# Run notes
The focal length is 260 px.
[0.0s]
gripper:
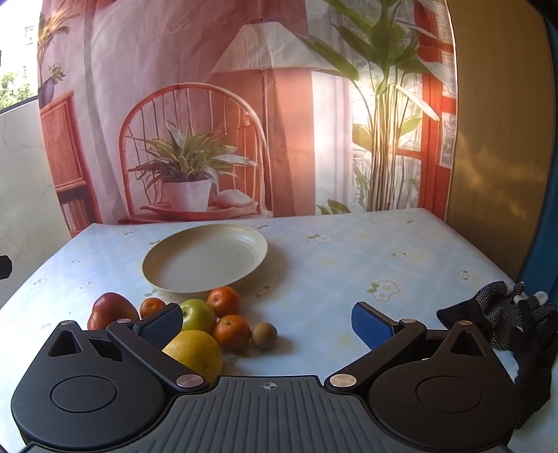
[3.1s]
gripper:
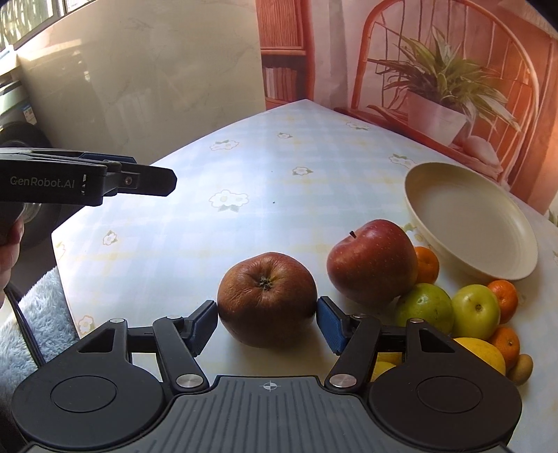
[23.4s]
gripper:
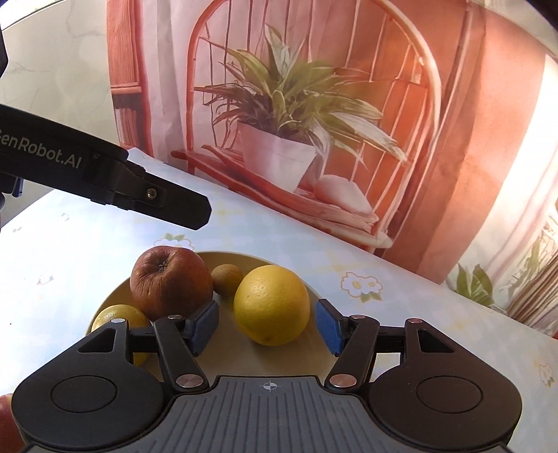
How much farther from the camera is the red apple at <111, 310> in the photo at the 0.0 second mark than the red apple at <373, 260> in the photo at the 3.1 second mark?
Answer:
7.4 centimeters.
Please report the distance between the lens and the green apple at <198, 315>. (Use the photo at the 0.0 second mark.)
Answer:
25.0 centimeters.
